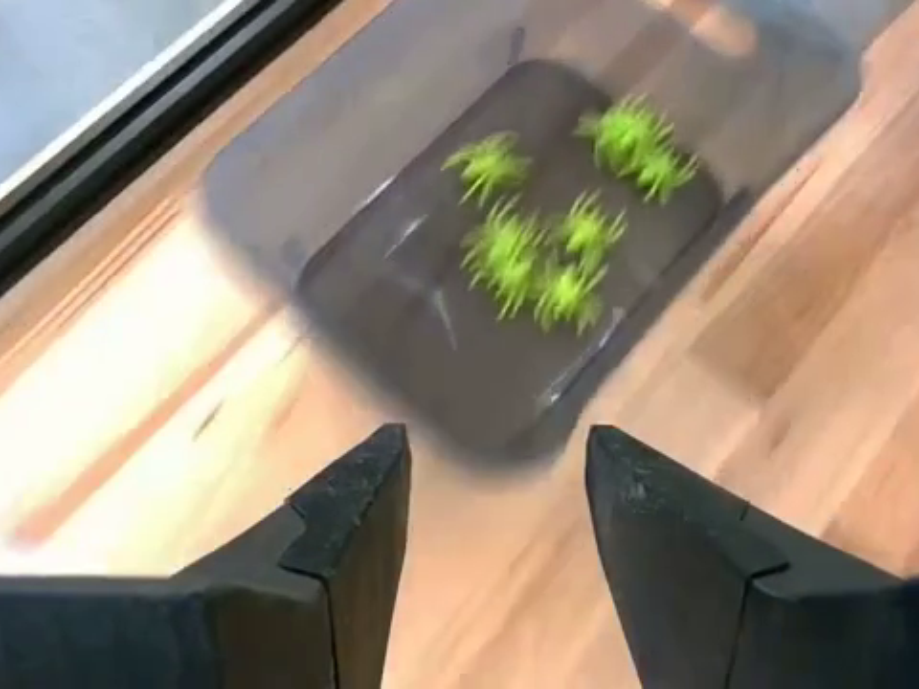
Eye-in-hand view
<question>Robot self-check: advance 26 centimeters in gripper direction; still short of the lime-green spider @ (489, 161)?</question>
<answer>No</answer>
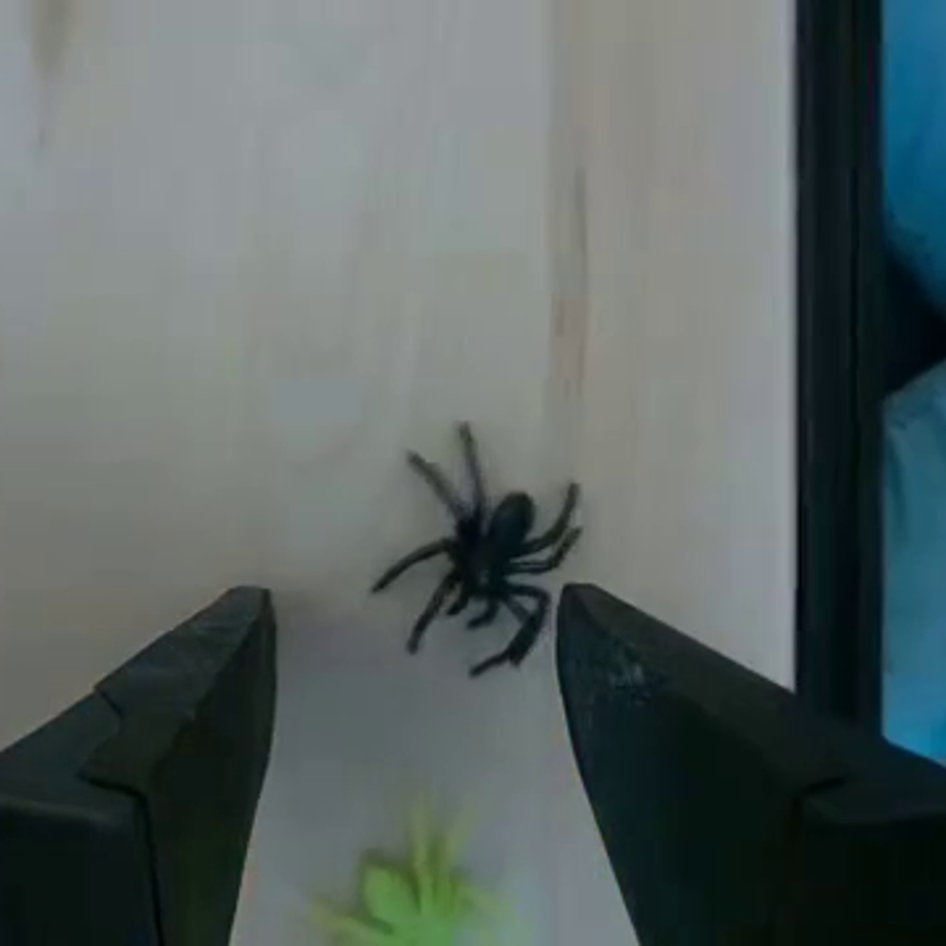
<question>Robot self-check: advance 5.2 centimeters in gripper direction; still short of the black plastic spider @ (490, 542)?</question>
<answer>No</answer>
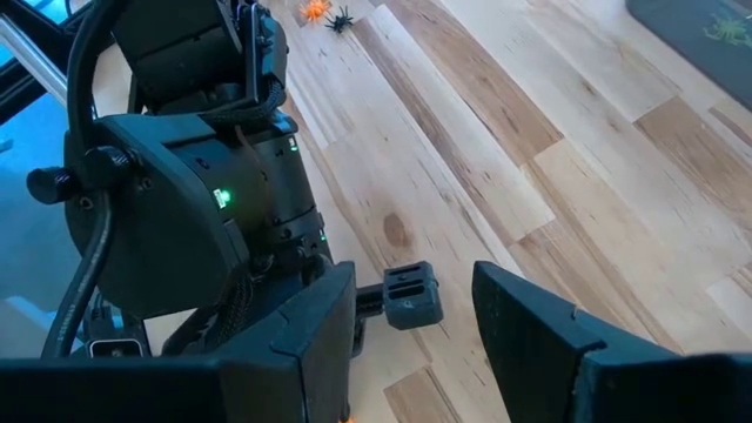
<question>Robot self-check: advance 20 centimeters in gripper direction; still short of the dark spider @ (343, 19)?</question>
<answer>Yes</answer>
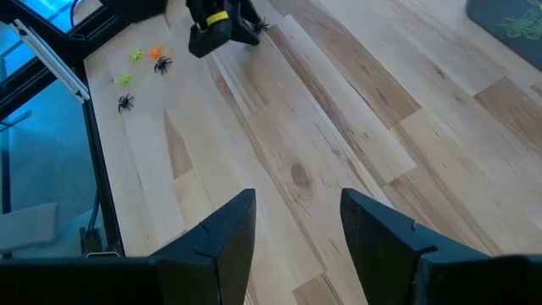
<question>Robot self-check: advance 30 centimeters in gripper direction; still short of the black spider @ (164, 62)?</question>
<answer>Yes</answer>
